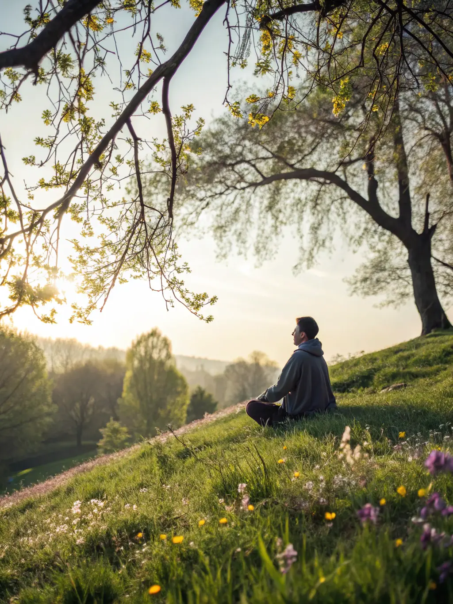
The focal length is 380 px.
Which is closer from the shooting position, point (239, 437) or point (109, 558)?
point (109, 558)

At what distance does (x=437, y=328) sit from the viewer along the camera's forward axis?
15977mm

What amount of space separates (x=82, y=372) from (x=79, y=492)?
4527cm

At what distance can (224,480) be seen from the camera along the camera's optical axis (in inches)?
142

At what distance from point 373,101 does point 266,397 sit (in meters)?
4.80

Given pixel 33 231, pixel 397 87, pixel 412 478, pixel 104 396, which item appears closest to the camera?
pixel 412 478

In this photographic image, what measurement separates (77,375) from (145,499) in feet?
156

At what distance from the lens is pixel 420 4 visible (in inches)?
370

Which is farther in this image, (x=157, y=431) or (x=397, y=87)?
(x=157, y=431)

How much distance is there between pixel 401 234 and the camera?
54.5 ft

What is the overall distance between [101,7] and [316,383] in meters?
6.42

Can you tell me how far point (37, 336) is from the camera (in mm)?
38125

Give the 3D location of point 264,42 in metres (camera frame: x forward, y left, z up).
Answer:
(5.56, -0.56, 3.84)

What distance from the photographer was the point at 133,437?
39.4 meters

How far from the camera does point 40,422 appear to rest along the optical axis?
31422mm

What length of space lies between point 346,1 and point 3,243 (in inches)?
210

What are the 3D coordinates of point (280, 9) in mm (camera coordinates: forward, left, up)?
(5594, -801, 4357)

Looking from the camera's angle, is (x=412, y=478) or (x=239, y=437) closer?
(x=412, y=478)

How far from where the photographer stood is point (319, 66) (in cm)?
593

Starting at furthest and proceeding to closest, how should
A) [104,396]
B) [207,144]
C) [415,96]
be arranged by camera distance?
1. [104,396]
2. [207,144]
3. [415,96]

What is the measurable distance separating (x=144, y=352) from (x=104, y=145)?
39278 mm

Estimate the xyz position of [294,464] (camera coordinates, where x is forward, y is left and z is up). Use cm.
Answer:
(368, -66, -159)

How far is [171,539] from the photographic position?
272cm
